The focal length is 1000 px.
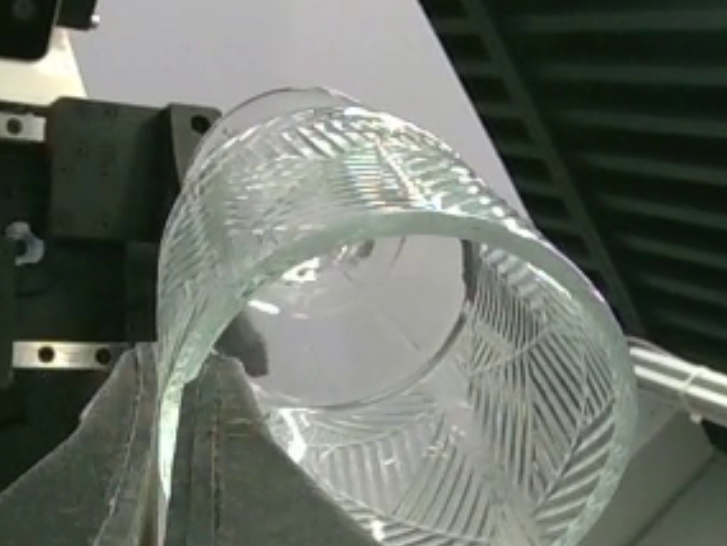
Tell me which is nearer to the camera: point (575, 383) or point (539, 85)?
point (575, 383)

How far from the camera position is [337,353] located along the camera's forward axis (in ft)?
0.648

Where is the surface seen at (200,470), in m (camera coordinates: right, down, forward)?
(-0.016, 0.019, 0.095)

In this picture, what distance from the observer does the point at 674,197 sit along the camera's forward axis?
285.2cm

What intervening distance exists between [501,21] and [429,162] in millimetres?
2660

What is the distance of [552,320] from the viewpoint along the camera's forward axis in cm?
16.5

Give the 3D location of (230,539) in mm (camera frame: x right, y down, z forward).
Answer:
(-11, 21, 80)

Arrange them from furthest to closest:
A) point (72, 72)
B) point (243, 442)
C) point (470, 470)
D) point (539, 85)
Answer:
1. point (539, 85)
2. point (72, 72)
3. point (470, 470)
4. point (243, 442)

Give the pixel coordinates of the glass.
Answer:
(401, 330)

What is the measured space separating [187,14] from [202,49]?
2.9 cm

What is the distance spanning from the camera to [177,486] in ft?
0.301

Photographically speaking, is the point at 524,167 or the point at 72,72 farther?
the point at 524,167

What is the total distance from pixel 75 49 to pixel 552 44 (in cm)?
217.5

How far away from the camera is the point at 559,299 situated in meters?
0.153

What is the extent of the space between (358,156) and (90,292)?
20.9cm

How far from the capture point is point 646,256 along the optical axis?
312.5 cm

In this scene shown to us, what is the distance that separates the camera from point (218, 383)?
0.124 metres

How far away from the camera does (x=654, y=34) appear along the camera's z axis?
2477 millimetres
